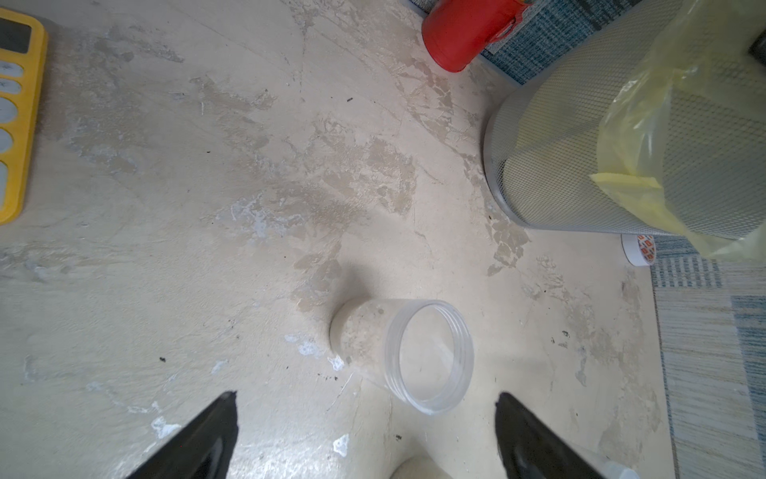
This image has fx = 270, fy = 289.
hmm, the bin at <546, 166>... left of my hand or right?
right

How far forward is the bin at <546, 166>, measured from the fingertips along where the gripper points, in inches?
10.4

